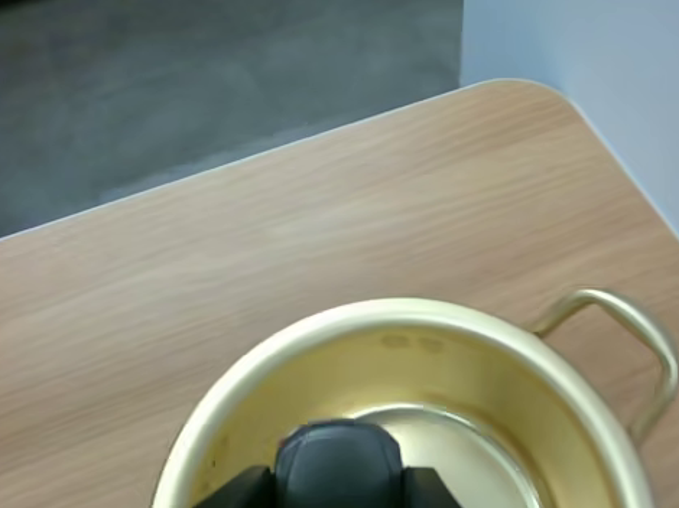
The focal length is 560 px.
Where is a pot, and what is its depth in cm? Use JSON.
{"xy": [478, 400], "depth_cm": 23.2}
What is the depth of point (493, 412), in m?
0.231
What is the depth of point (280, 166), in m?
0.341
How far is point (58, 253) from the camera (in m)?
0.317
